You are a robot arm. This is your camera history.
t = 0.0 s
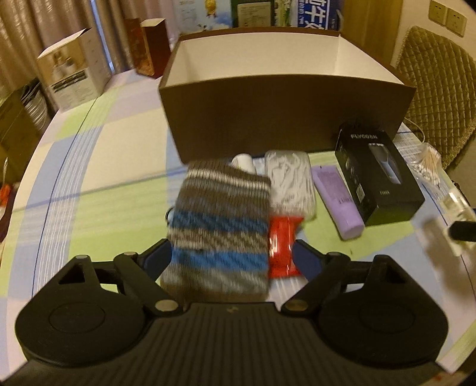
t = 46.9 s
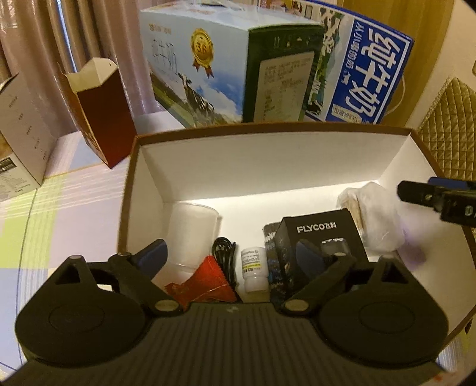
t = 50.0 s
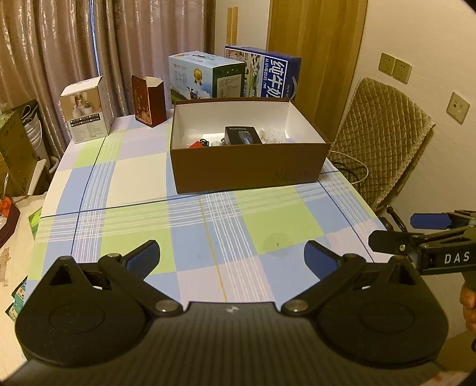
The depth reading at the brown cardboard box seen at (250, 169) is 0.46 m.
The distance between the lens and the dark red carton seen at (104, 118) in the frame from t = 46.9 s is 0.25 m.
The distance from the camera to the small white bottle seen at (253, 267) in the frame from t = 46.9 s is 0.21 m.
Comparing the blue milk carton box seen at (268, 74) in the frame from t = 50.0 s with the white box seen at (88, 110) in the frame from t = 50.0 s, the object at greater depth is the blue milk carton box.
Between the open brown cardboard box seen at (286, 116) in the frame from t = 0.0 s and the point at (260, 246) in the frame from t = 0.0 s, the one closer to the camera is the point at (260, 246) in the frame from t = 0.0 s.
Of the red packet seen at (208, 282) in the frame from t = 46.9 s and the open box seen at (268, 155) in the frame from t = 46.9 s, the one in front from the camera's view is the red packet.
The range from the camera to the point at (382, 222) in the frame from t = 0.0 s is 0.22 m.
